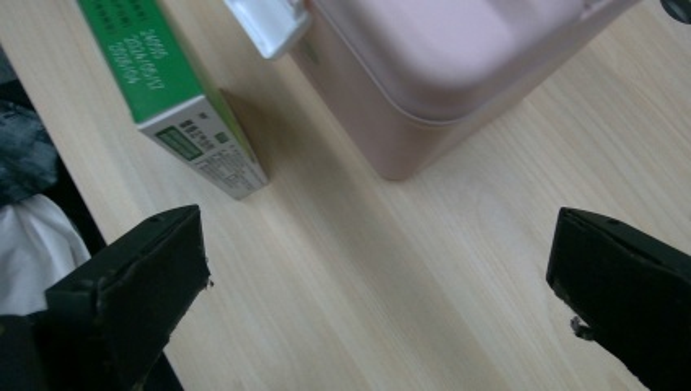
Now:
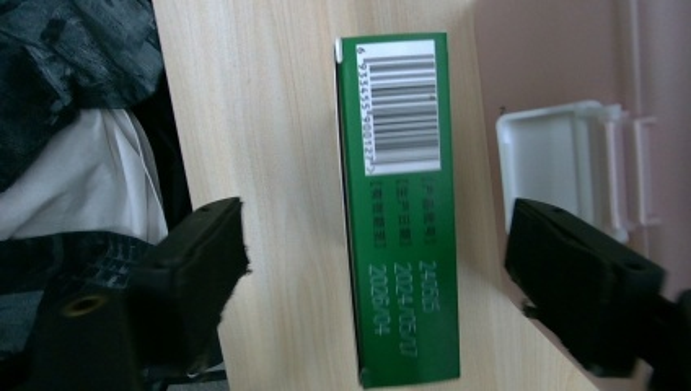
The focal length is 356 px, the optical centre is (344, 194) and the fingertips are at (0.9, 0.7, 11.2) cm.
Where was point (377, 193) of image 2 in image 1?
[99, 6]
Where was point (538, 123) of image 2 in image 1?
out of view
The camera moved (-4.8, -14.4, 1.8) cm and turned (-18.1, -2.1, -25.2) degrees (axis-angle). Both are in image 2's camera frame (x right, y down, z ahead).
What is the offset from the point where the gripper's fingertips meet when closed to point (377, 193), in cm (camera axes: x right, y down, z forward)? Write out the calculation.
Match in image 1: (99, 6)
Lens distortion: small
With the camera's turn undone = (99, 6) rotated by (18.1, 2.1, 25.2) degrees = (203, -289)
Disparity in y = -289 - 193 = -482 px
Pixels from centre = -289 - 194 = -483 px
Depth = (focal length * move down - pixels from centre * move ahead) / disparity = (356 * (-14.4) - (-483) * 1.8) / (-482) = (-5126.4 - (-869.4)) / (-482) = -4257 / (-482) = 8.8 cm
Right of the camera = (x - centre x) * depth / focal length = (377 - 344) * 8.8 / 356 = 0.8 cm
Down from the camera = (y - centre y) * depth / focal length = (193 - 194) * 8.8 / 356 = 0.0 cm
From the fingertips = (right, down, depth) - fingertips = (0.8, 0.0, 8.8) - (0.9, 0.7, 11.2) = (-0.1, -0.7, -2.4) cm
Would closing now pinch that exact spot? maybe
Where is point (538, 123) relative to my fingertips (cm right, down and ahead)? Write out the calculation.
Match in image 1: out of view, so can't triangulate
Estimated depth ≈ 12.1 cm
Right of the camera = (x - centre x) * depth / focal length = (538 - 344) * 12.1 / 356 = 6.6 cm
Down from the camera = (y - centre y) * depth / focal length = (123 - 194) * 12.1 / 356 = -2.4 cm
From the fingertips = (right, down, depth) - fingertips = (6.6, -2.4, 12.1) - (0.9, 0.7, 11.2) = (5.7, -3.1, 0.9) cm
Would closing now pinch that exact spot? no
